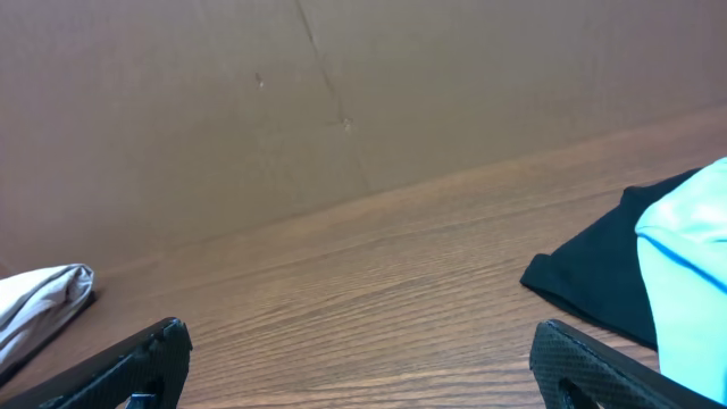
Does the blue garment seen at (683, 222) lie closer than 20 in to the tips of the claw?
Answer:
Yes.
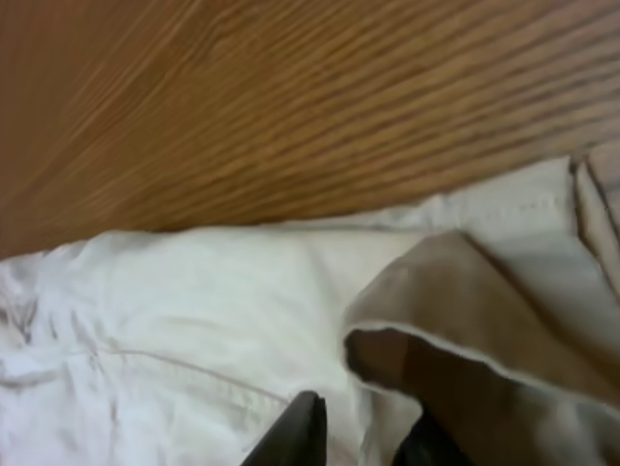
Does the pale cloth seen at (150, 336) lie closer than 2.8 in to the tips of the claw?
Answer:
No.
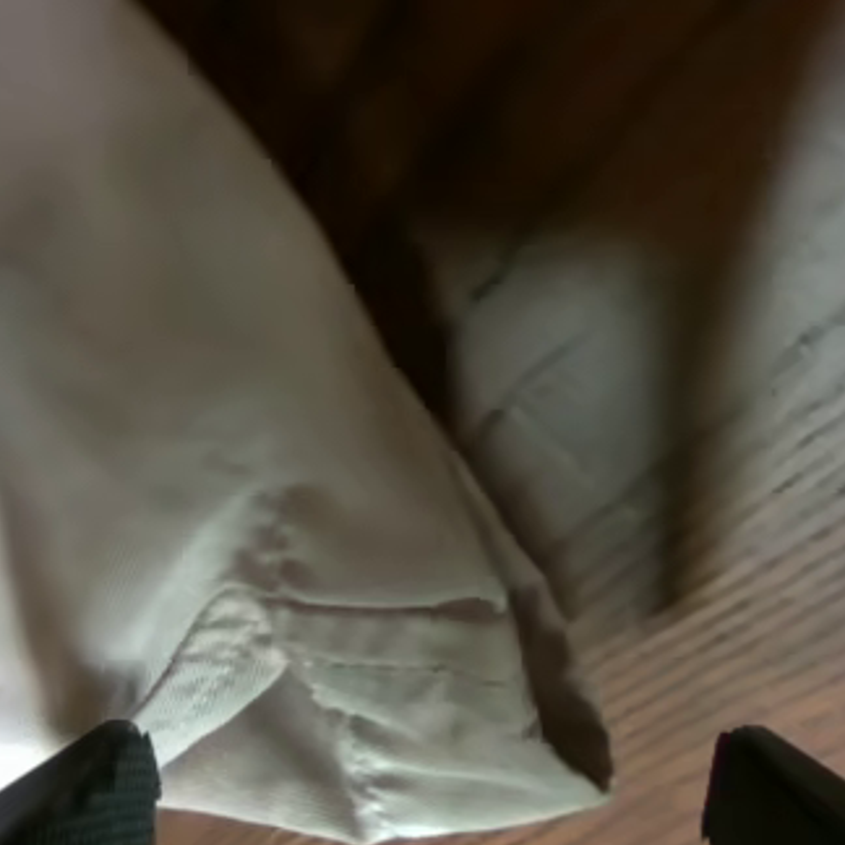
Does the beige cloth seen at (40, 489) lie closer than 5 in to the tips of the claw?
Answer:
Yes.
